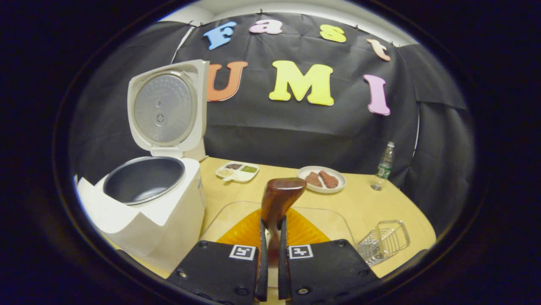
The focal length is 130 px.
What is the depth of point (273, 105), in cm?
67.1
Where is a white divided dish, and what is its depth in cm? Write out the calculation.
Position in the image: (236, 171)
Edges: (216, 170), (257, 173)
Apparent span = sqrt((257 - 216)^2 + (173 - 170)^2) = 41 px
Actual span ≈ 17.8 cm
Distance from the camera = focal length * actual span / apparent span = 130 * 17.8 / 41 = 56.4 cm
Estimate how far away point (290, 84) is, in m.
0.630
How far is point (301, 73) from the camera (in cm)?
60.5
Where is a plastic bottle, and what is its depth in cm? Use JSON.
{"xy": [384, 165], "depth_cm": 40.1}
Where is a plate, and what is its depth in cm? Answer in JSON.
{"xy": [336, 186], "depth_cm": 47.9}
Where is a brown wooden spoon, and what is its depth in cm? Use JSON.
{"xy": [281, 195], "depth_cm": 8.9}
